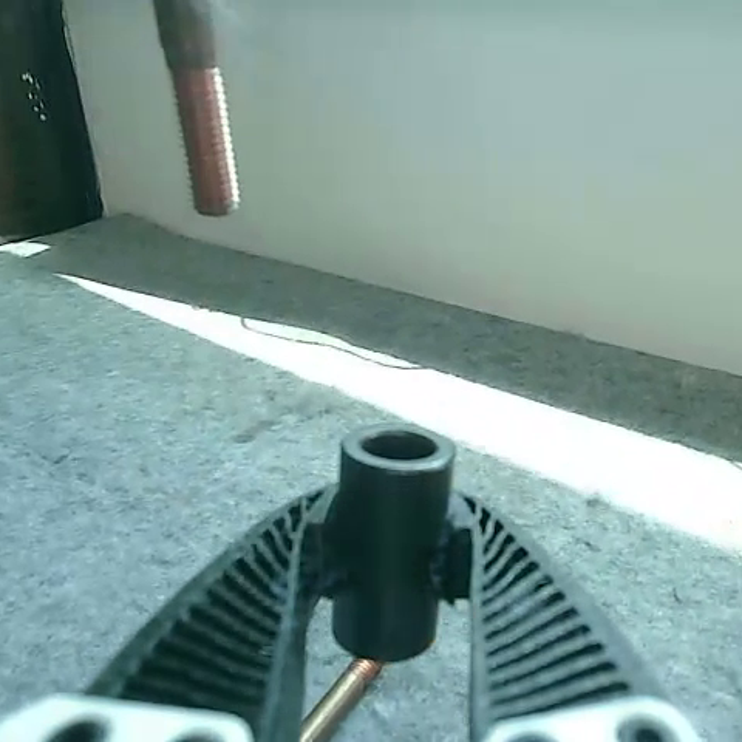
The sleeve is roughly 0.8 in across.
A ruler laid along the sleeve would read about 1.6 in.
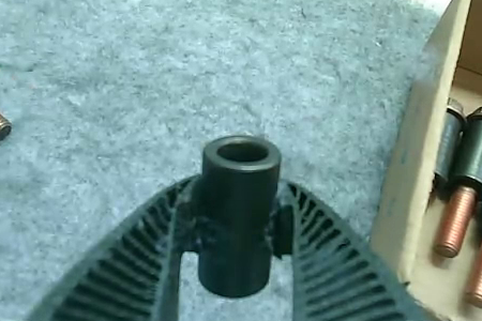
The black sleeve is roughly 0.7 in across.
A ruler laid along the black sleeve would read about 1.6 in.
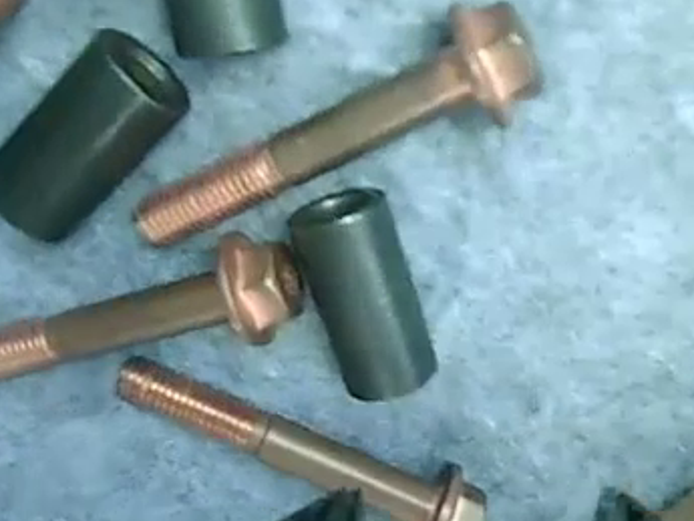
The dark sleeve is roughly 0.7 in across.
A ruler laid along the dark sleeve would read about 1.5 in.
